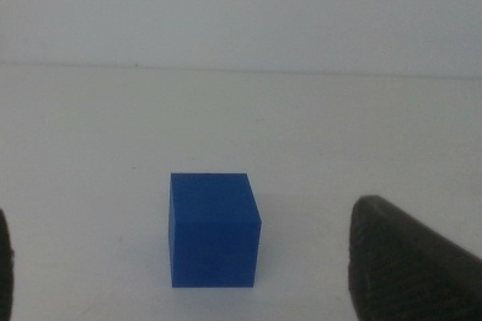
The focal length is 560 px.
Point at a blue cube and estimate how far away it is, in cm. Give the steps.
Position in the image: (214, 217)
Opposite edges: (215, 174), (215, 287)
Span in the image = 287 - 174 = 113 px
Actual span ~ 6.9 cm
Distance from the camera = focal length * actual span / span in the image = 560 * 6.9 / 113 = 34.2 cm
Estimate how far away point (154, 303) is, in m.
0.34
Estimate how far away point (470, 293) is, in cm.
7.8
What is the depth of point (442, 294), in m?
0.08
